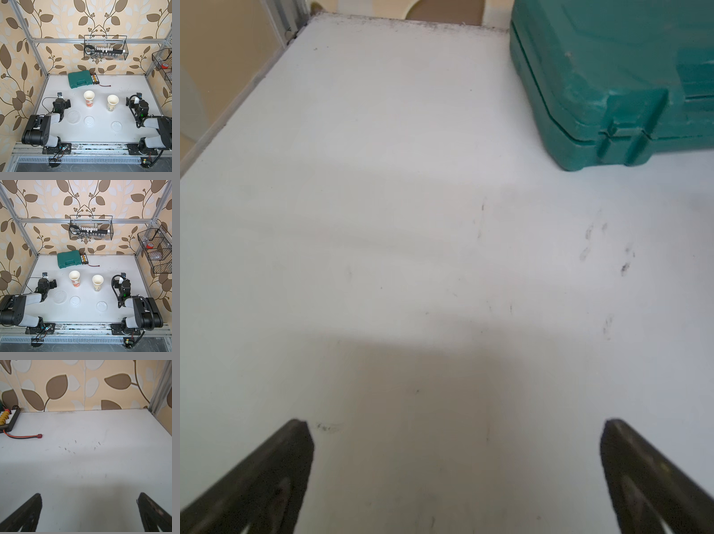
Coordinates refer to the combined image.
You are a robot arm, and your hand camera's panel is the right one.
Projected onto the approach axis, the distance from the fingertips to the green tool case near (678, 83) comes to 14.1 centimeters.
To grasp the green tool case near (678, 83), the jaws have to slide right.
